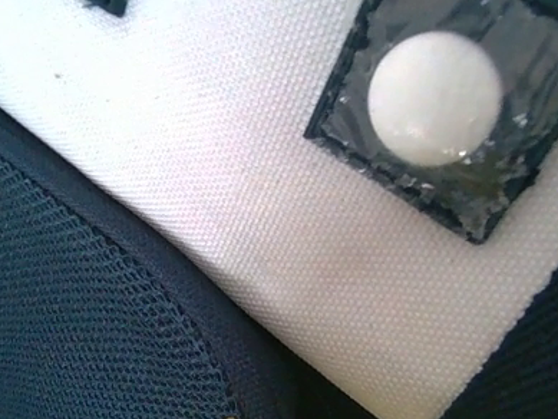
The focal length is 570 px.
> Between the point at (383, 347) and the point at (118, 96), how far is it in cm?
5.5 centimeters.
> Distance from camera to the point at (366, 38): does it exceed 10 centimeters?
No.
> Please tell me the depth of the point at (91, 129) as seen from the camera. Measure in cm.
9.4 centimeters.
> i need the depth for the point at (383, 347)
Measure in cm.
7.6 centimeters.
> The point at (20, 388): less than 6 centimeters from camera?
No.
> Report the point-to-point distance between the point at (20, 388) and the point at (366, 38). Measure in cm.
11.1 centimeters.
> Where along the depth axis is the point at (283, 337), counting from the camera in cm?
8.6 centimeters.
